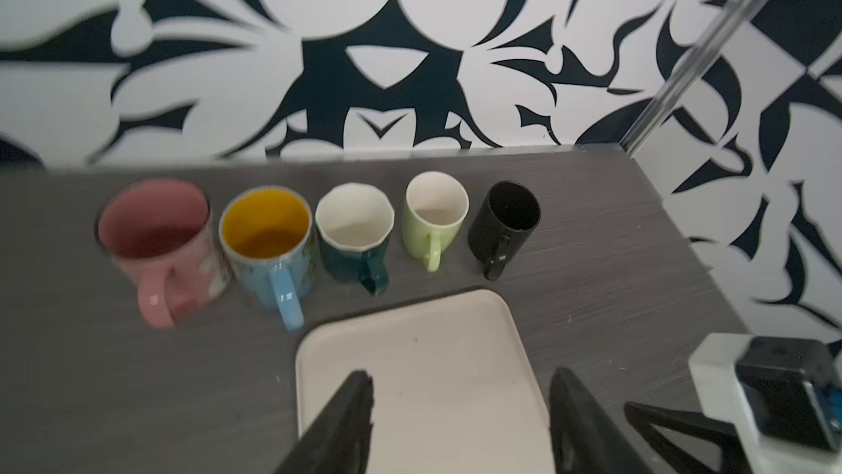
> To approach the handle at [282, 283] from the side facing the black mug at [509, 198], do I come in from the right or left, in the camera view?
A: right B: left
A
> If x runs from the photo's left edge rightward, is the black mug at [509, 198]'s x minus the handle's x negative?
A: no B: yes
A
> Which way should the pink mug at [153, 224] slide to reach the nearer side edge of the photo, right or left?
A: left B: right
A
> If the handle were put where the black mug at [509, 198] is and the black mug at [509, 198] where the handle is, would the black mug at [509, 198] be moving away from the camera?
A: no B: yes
A
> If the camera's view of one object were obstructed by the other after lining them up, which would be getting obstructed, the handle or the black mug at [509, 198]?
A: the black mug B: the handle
A
